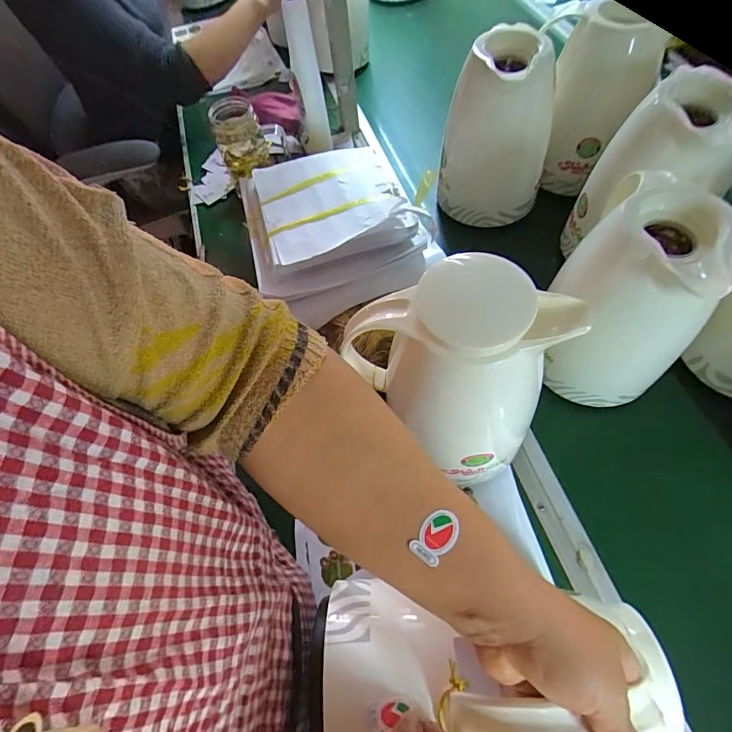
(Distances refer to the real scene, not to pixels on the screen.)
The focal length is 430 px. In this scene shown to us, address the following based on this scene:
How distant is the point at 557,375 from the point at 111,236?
0.486m

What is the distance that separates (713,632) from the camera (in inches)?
20.65

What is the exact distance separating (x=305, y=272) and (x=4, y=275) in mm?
400

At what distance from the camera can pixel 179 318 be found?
21.7 cm

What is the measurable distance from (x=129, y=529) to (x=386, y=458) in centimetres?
13.3

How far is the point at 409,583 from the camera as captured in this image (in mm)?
246

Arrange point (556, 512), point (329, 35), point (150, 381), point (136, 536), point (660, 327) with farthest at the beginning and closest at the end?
point (329, 35) > point (556, 512) > point (660, 327) > point (150, 381) > point (136, 536)

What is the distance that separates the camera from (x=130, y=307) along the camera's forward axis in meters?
0.194

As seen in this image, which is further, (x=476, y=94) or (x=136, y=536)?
(x=476, y=94)

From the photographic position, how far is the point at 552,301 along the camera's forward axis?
1.103ft

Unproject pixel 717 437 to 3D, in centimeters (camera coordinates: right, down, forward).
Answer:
(44.8, 9.1, 54.9)

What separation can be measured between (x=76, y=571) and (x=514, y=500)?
0.449m

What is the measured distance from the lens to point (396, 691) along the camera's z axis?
287 mm

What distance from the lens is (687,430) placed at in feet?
1.854

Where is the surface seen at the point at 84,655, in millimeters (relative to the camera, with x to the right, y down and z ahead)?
(-102, 105, 157)

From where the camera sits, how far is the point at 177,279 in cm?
22.2

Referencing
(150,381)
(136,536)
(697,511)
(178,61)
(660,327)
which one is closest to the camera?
(136,536)

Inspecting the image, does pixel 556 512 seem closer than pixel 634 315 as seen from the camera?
No

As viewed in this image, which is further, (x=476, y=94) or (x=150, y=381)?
(x=476, y=94)

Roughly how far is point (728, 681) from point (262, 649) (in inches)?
22.32

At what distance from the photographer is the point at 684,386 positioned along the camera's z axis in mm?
556

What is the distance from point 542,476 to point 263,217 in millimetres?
490

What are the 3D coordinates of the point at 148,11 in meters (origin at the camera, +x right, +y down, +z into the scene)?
(-0.422, -0.688, 0.837)
